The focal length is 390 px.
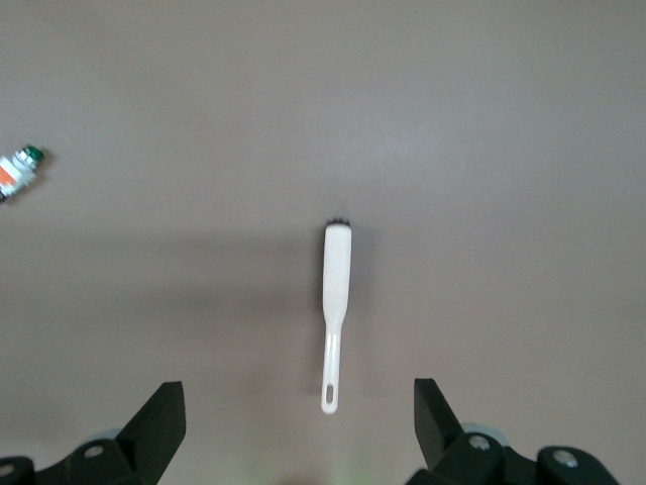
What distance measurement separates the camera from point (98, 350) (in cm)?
65.2

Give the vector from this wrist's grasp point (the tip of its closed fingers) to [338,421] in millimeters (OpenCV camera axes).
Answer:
(33, 244, 501)

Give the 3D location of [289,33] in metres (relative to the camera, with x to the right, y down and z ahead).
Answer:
(-0.054, -0.312, 0.576)

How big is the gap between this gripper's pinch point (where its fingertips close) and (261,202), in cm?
47.5

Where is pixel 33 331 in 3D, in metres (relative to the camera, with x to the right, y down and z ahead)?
(-0.489, 0.147, 0.648)

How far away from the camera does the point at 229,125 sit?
597 millimetres

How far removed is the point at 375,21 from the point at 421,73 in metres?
0.100

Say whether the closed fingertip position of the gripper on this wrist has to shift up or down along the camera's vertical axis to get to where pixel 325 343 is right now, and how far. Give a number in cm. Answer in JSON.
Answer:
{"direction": "down", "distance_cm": 10.3}

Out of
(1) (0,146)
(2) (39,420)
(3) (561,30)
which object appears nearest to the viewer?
(3) (561,30)

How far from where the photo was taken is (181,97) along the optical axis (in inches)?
23.33

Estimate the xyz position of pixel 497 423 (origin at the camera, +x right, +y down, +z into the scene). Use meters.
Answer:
(0.292, 0.306, 0.660)

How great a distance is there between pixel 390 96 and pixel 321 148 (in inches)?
5.06

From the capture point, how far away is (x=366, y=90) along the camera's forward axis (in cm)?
58.6

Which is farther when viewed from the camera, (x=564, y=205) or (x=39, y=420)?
(x=39, y=420)

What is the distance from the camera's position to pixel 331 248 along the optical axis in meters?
0.577

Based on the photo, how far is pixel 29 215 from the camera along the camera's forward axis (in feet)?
2.038

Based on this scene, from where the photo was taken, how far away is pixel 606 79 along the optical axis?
0.578 m

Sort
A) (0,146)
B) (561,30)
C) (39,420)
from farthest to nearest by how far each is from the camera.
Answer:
(39,420)
(0,146)
(561,30)

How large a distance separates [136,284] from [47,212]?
7.08 inches

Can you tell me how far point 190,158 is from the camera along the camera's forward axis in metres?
0.605

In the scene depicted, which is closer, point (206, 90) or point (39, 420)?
point (206, 90)

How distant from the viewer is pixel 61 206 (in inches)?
24.35

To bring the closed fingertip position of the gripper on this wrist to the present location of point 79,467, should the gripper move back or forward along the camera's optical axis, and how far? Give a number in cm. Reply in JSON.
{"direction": "back", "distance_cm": 6.7}

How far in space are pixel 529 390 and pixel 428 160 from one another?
421mm

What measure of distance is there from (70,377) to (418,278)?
60.9 centimetres

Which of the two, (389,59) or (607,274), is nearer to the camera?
(389,59)

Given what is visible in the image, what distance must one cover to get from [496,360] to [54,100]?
2.673 feet
